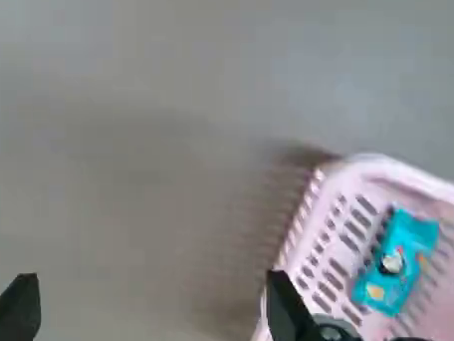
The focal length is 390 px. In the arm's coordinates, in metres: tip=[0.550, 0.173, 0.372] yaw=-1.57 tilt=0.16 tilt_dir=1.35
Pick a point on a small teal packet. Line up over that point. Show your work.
Small teal packet: at (382, 289)
Where the gripper would land: (214, 157)
Gap right in the picture ≈ 0.209 m
Gap up in the picture ≈ -0.157 m
Picture right, in the arm's axes = (cos(yaw), sin(yaw)) = (cos(-1.57), sin(-1.57)) = (0.001, -1.000)
Picture up, in the arm's axes = (-sin(yaw), cos(yaw)) = (1.000, 0.001)
Move = gap right × picture right + gap up × picture up = 0.209 × (0.001, -1.000) + (-0.157) × (1.000, 0.001) = (-0.157, -0.209) m
Goal = tip + move = (0.550, 0.173) + (-0.157, -0.209) = (0.393, -0.036) m
Distance to move = √((-0.157)² + (-0.209)²) = 0.261 m
Lined up before the move (within 0.02 m)? 0.261 ≥ 0.02, so no
